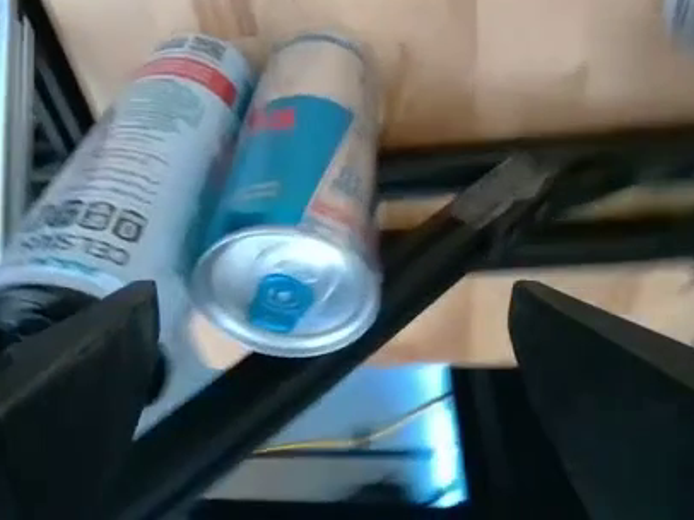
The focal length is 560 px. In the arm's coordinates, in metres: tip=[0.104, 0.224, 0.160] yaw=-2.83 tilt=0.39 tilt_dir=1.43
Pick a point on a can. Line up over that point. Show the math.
Can: at (284, 277)
Spot straight below the gripper: (386, 1)
Gap right in the picture ≈ -0.018 m
Gap up in the picture ≈ -0.031 m
Picture right, in the arm's axes = (cos(yaw), sin(yaw)) = (cos(-2.83), sin(-2.83)) = (-0.952, -0.307)
Picture up, in the arm's axes = (-sin(yaw), cos(yaw)) = (0.307, -0.952)
Move = gap right × picture right + gap up × picture up = -0.018 × (-0.952, -0.307) + (-0.031) × (0.307, -0.952) = (0.008, 0.035) m
New position = tip + move = (0.104, 0.224) + (0.008, 0.035) = (0.112, 0.259) m
Length of the move = √(0.008² + 0.035²) = 0.036 m
Already lined up (within 0.02 m)? 0.036 ≥ 0.02, so no
